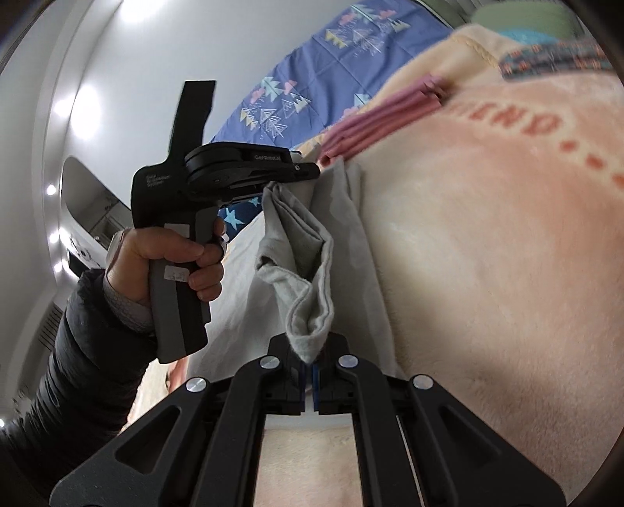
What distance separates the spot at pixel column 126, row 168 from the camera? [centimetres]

142.2 cm

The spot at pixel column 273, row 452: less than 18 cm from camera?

yes

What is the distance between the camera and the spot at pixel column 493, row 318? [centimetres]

7.5 cm

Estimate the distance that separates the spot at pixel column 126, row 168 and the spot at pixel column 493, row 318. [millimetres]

2176 mm

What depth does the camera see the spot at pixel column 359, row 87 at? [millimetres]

789 mm

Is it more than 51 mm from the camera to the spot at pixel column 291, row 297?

yes

